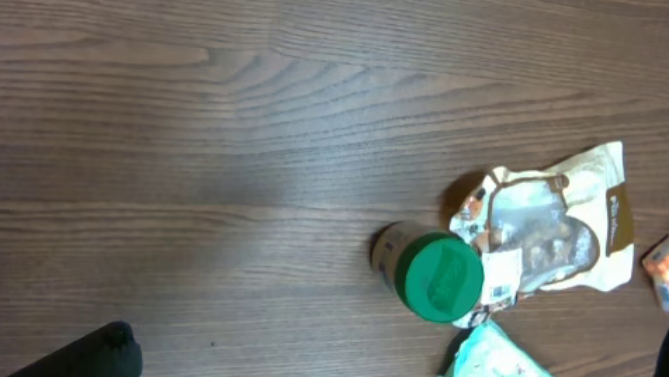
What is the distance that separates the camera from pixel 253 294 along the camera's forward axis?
0.389m

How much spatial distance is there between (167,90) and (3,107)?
0.359 feet

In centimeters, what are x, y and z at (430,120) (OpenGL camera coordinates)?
(8.8, 6.2, -41.0)

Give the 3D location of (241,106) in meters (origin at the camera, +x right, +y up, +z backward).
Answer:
(-0.074, 0.066, -0.375)

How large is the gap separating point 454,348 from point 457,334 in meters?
0.014

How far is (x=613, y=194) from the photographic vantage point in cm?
44.3

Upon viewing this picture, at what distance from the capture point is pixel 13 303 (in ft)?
1.154

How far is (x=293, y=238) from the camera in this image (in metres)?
0.392

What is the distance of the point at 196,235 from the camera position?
0.375 m

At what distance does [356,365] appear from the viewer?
41.4 cm

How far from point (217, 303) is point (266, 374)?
7.7cm

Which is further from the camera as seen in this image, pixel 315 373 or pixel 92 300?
pixel 315 373

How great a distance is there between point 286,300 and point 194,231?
0.095m

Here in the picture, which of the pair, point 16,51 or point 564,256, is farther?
point 564,256

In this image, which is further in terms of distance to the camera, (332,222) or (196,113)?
(332,222)

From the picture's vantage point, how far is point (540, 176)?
0.423 meters

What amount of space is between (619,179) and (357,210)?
0.284 metres

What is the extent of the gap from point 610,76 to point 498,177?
0.180m

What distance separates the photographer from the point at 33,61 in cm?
34.2

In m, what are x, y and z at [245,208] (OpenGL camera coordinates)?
(-0.072, -0.017, -0.381)

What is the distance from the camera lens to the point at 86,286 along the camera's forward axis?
36.1 cm
